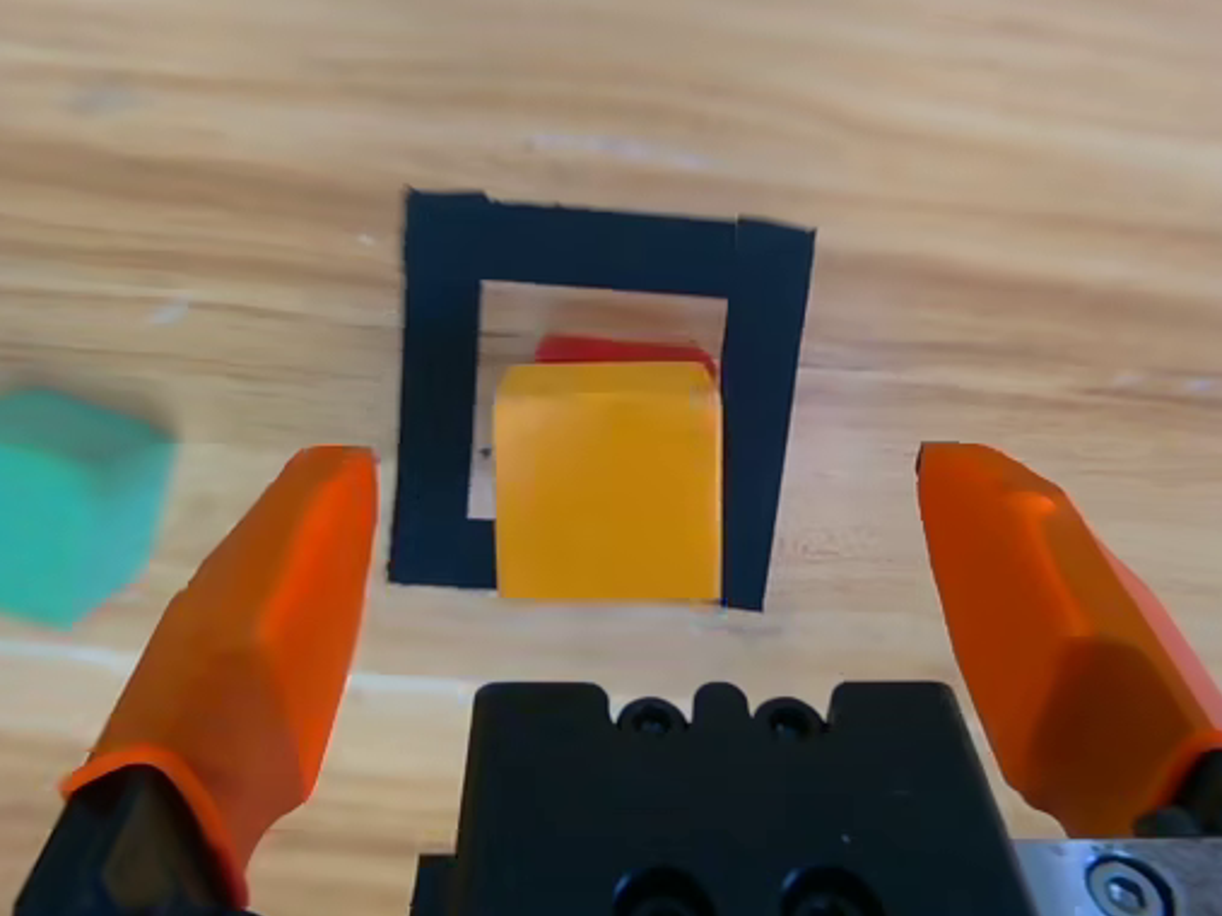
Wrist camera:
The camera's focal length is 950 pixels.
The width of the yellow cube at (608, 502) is 4 centimetres.
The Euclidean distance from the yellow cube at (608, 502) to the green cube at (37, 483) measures 13 centimetres.
